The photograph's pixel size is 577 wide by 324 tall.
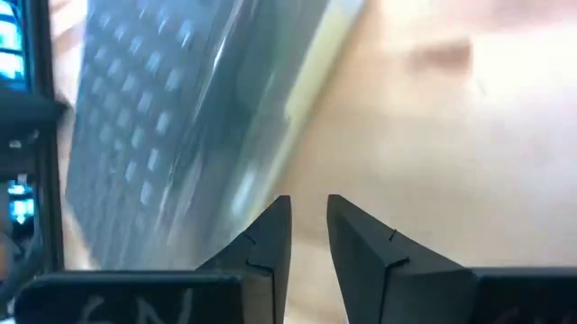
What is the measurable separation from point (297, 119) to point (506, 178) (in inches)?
3.88

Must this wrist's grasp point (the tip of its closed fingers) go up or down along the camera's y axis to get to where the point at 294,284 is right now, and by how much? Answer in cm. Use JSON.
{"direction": "down", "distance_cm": 4.8}

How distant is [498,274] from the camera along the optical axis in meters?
0.036

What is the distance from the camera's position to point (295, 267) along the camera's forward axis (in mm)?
158

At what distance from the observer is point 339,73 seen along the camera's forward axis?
0.132 meters

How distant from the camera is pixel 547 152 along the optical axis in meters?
0.089

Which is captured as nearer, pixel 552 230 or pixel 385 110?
pixel 552 230

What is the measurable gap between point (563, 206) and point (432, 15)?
0.076 m

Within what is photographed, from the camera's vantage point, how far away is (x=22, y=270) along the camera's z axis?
421 mm

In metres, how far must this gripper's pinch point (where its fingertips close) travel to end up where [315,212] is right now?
0.038

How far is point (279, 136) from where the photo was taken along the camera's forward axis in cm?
16.7

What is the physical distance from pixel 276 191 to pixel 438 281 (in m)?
0.124

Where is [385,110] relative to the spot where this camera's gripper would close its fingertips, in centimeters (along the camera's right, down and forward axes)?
(2.9, -4.0, 1.1)

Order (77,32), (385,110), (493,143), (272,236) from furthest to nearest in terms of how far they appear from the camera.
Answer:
(77,32) > (385,110) > (493,143) > (272,236)

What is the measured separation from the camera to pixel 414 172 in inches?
4.53

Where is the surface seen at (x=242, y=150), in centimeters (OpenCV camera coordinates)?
(-2.7, -0.7, 17.4)

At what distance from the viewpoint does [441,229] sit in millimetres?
110

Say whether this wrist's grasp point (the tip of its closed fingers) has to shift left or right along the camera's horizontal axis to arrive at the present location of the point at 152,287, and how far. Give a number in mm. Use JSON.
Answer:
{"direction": "left", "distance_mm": 26}

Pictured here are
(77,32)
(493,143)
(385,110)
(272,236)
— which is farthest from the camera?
(77,32)

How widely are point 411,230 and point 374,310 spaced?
59 millimetres

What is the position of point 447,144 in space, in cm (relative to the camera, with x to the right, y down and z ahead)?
(5.8, -0.6, 10.6)

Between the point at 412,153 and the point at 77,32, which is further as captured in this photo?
the point at 77,32

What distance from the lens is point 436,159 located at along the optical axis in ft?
0.359

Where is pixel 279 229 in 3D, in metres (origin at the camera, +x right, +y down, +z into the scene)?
(-0.002, 0.017, 0.076)

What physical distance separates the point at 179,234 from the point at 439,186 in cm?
15.5

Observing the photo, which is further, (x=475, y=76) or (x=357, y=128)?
(x=357, y=128)

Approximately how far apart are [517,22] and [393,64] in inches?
1.56
